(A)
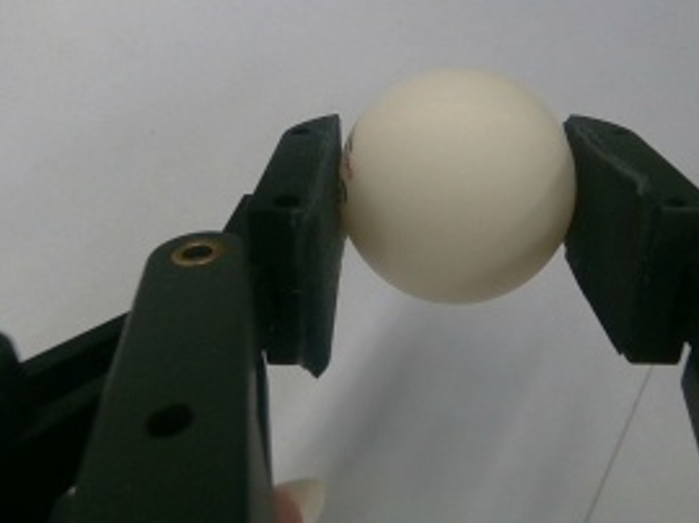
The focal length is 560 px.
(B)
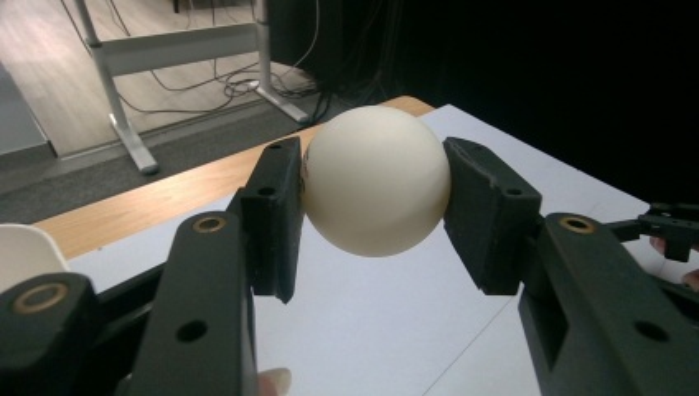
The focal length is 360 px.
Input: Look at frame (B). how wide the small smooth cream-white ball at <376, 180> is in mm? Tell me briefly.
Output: I'd estimate 44 millimetres.
